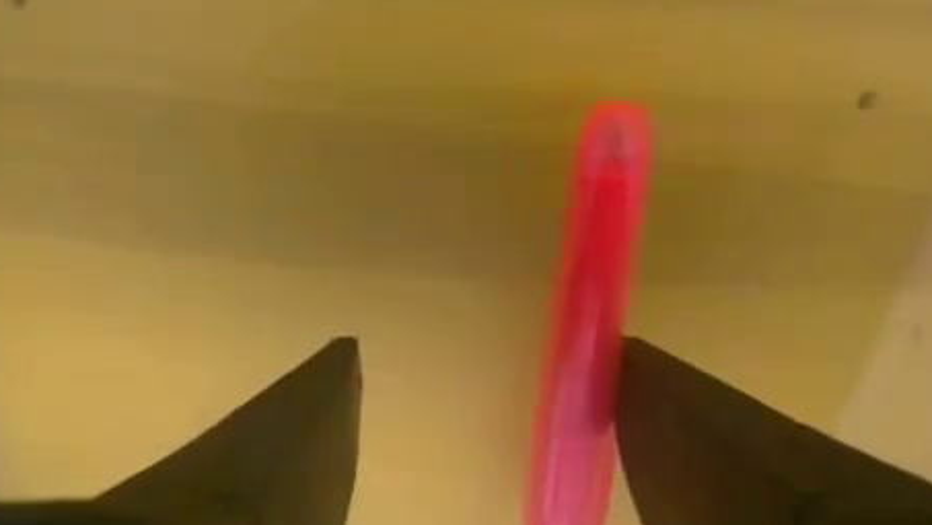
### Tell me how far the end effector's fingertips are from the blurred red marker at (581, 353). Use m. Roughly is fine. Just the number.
0.02

